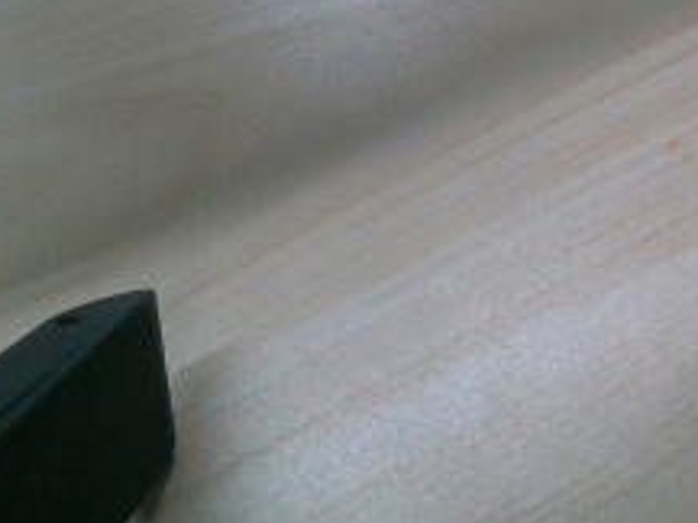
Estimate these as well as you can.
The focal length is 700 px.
In this image, the depth of point 466,288 is roughly 125mm.
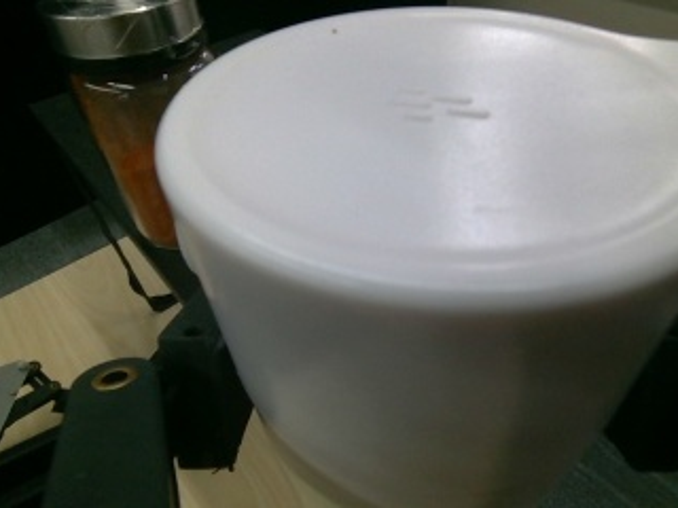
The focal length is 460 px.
In this image, the depth of point 119,464 is roughly 54mm.
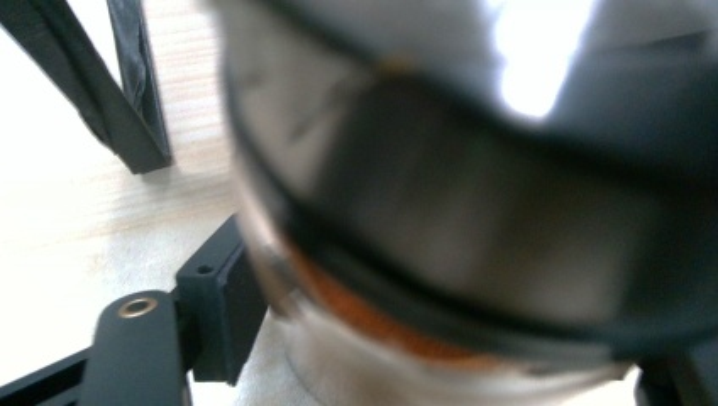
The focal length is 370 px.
In this image, the depth of point 33,254 is roughly 115mm.
